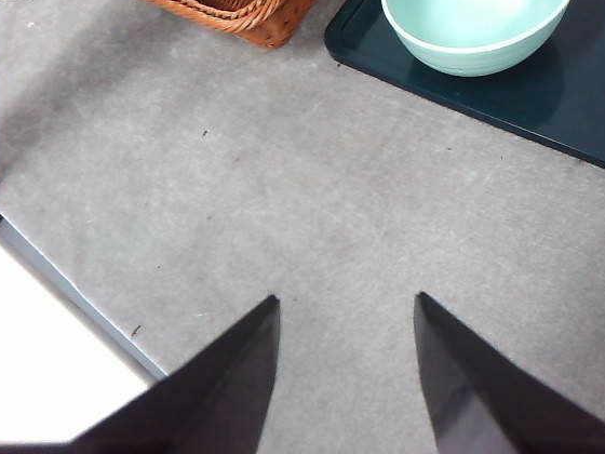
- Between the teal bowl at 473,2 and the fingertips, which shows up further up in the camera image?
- The teal bowl at 473,2.
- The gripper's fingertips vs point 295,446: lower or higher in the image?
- Higher.
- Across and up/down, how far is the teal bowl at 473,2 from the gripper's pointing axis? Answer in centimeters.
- Right: 9.6 centimeters / up: 7.2 centimeters.
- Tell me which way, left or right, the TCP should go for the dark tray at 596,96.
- Right.
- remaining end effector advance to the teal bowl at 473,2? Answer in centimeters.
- 28.7 centimeters.
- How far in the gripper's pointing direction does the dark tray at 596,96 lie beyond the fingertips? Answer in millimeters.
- 209 millimeters.
